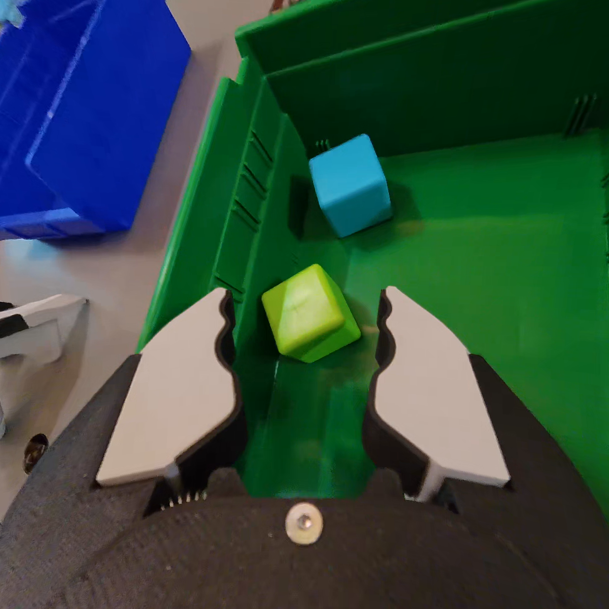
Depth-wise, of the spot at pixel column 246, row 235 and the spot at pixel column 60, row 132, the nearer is the spot at pixel column 246, row 235.
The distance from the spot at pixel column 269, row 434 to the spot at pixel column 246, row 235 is 13.0 cm.
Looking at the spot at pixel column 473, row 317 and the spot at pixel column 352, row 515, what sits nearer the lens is the spot at pixel column 352, row 515.
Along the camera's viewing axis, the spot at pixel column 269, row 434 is 20.6 cm out.
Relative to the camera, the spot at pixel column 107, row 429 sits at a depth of 6.9 cm.
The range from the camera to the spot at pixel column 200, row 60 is 39.4 cm.
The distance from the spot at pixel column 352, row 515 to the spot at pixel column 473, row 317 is 16.0 cm.
